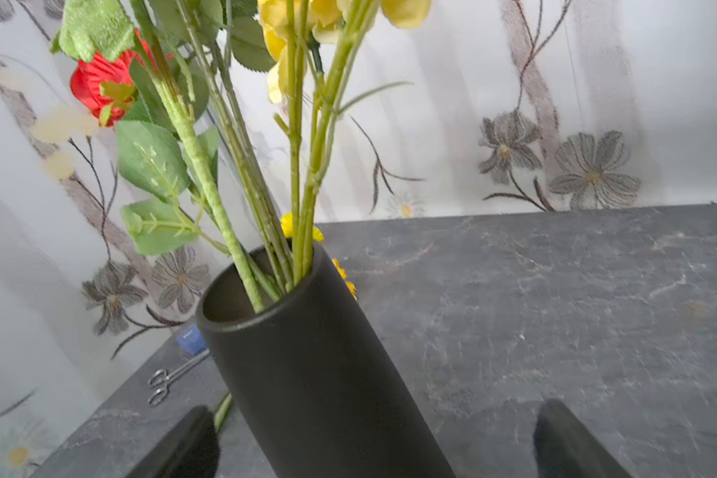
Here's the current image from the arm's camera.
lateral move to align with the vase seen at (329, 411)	20 millimetres left
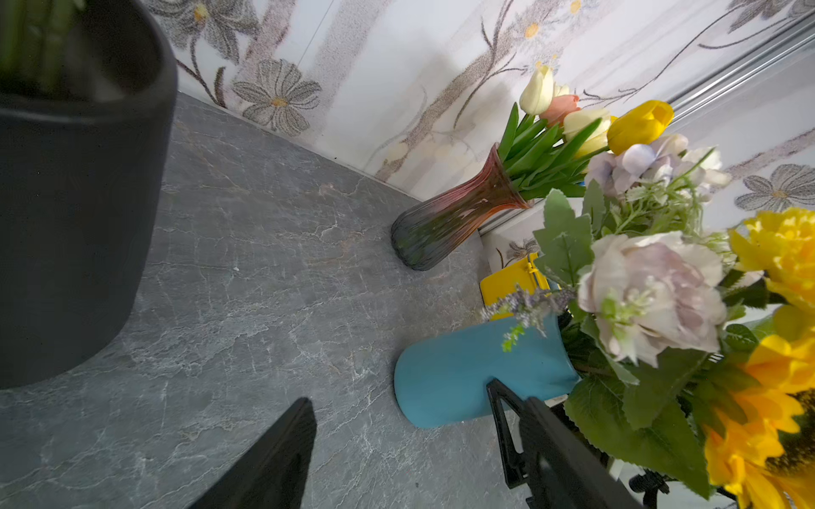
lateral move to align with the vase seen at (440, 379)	29 millimetres right
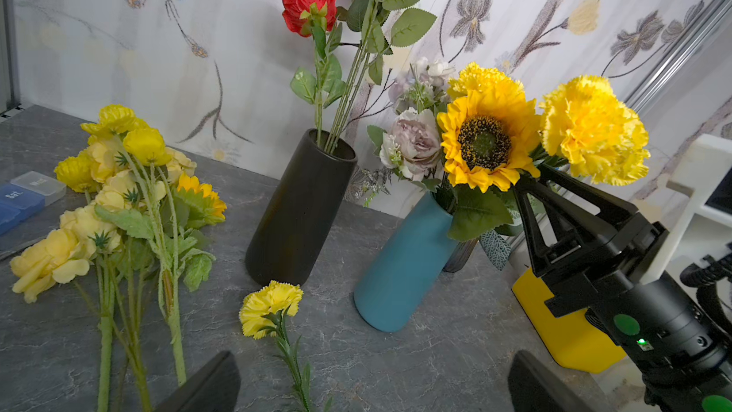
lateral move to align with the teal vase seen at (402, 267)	44 millimetres right
